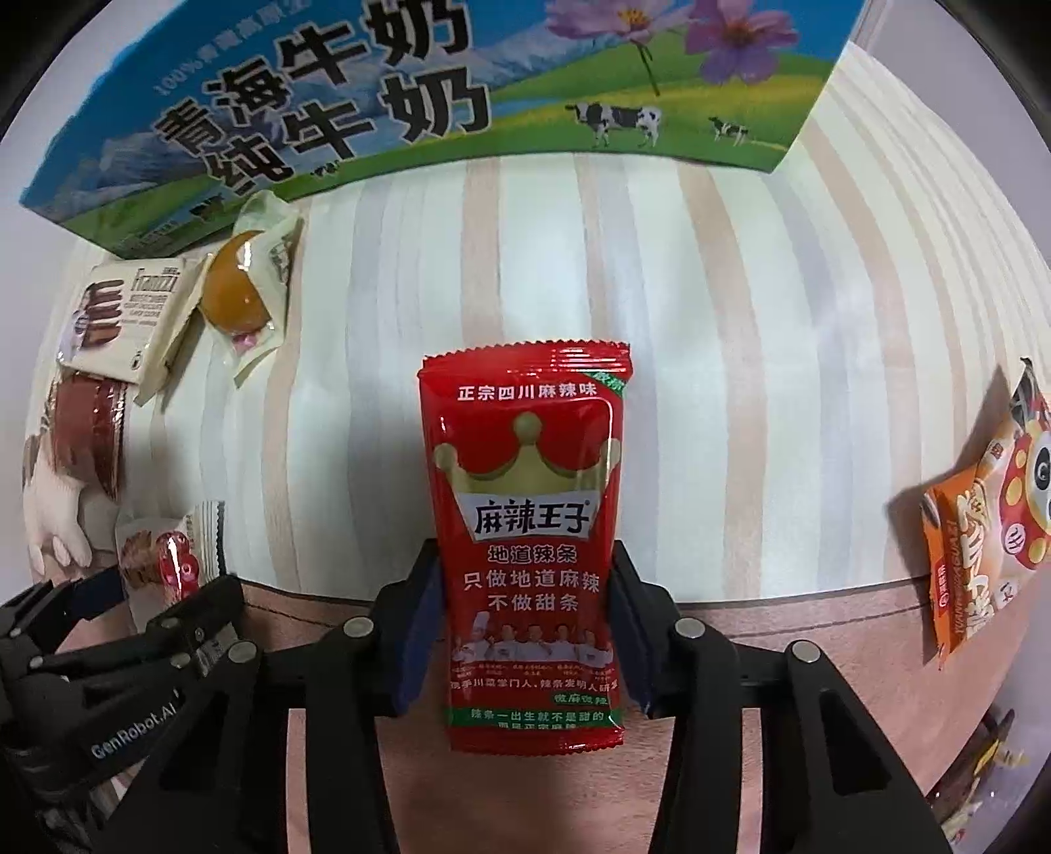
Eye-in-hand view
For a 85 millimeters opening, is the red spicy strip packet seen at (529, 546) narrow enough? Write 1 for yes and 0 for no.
1
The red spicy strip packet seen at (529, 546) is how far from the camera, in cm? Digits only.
10.3
